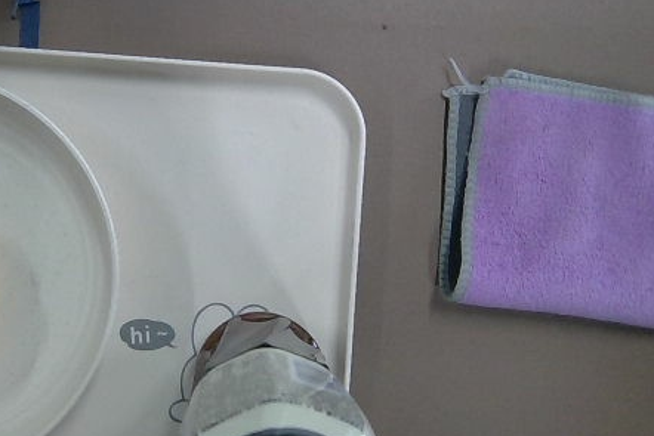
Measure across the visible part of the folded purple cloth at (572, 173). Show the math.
Physical span ≈ 11.9 cm
Edges: (568, 314), (576, 83)
Span in the image = √((576 - 568)² + (314 - 83)²) = 231 px
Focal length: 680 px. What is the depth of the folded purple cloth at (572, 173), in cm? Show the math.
Distance = focal length · physical span / span in the image = 680 · 11.9 / 231 = 35.0 cm
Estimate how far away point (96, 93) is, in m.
0.35
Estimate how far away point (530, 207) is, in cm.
34.7
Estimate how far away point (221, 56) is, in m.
0.36
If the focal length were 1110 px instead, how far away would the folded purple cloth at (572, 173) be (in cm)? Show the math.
Distance = focal length · physical span / span in the image = 1110 · 11.9 / 231 = 57.2 cm
